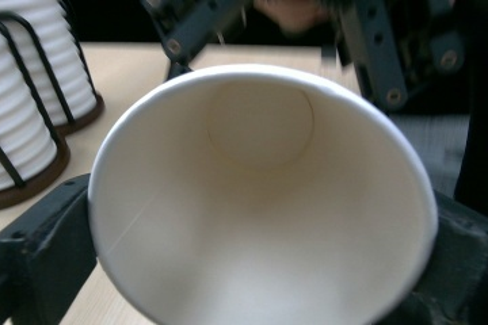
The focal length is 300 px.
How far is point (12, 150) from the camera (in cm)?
24.0
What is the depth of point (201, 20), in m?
0.126
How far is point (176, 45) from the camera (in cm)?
13.0
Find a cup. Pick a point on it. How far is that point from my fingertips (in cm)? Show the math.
Where the fingertips would meet: at (236, 182), depth ≈ 11.4 cm
Cup: at (265, 213), depth ≈ 10.8 cm
Ahead = object depth - fingertip depth = 10.8 - 11.4 = -0.6 cm
Right of the fingertips ≈ 1.0 cm
Down from the fingertips ≈ 1.1 cm
Distance = √(ahead² + right² + down²) = √((-0.6)² + 1.0² + 1.1²) = 1.6 cm
